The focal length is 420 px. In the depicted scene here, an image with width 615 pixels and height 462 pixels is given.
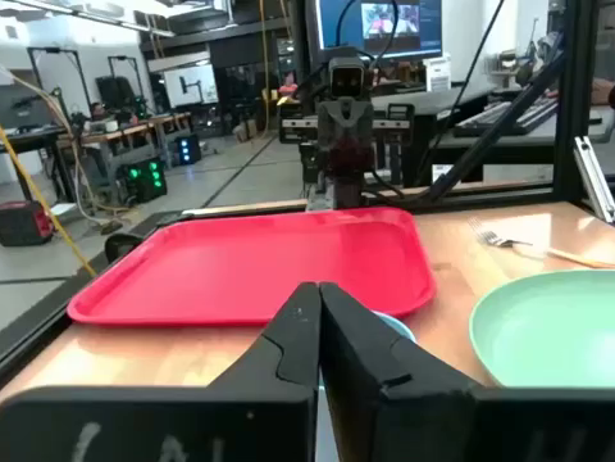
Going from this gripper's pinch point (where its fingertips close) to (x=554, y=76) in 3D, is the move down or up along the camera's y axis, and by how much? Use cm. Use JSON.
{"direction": "up", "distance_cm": 26.2}

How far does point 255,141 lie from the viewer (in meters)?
6.037

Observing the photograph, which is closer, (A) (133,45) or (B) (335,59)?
(B) (335,59)

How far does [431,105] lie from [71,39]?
5593 millimetres

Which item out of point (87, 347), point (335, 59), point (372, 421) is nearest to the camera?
point (372, 421)

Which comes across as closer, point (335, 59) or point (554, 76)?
point (335, 59)

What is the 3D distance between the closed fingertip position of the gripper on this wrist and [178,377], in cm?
32.4

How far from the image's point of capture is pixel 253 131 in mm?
5638

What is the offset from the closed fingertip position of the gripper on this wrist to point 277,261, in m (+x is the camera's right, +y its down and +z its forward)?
(-0.048, 0.025, 0.507)

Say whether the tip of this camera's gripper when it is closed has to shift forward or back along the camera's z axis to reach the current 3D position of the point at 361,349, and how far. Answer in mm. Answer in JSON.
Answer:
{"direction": "back", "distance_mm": 39}

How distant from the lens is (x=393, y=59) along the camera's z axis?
4.243 feet

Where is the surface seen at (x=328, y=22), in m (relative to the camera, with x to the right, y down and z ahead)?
(0.054, -0.552, 1.108)

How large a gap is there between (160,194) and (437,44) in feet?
13.351

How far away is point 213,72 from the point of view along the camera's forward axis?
5.254m

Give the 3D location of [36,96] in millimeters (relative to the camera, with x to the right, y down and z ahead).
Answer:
(-2862, -1415, 4184)

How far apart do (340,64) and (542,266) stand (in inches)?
14.25

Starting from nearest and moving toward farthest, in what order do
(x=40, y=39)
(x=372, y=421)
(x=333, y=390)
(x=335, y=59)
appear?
1. (x=372, y=421)
2. (x=333, y=390)
3. (x=335, y=59)
4. (x=40, y=39)

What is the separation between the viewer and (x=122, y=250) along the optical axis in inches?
28.08

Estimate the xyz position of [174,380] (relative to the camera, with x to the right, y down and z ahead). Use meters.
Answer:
(-0.125, 0.140, 0.380)

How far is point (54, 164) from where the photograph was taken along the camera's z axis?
415.9 cm

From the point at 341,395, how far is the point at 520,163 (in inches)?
38.56

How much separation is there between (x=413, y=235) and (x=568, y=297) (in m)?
0.216

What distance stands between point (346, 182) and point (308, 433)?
2.373 feet

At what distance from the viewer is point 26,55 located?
4892 mm

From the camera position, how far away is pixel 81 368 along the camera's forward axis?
409 millimetres

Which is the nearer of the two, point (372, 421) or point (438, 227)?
point (372, 421)

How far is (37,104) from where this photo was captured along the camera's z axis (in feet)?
13.627
